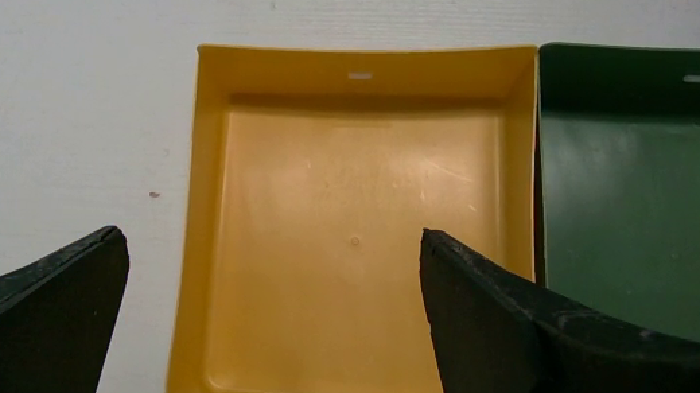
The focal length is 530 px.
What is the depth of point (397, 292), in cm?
31.4
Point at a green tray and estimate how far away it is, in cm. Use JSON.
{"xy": [633, 119], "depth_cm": 31.7}
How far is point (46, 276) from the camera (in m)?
0.104
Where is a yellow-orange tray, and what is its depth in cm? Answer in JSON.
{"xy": [329, 155], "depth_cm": 33.7}
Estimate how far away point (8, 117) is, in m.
0.376
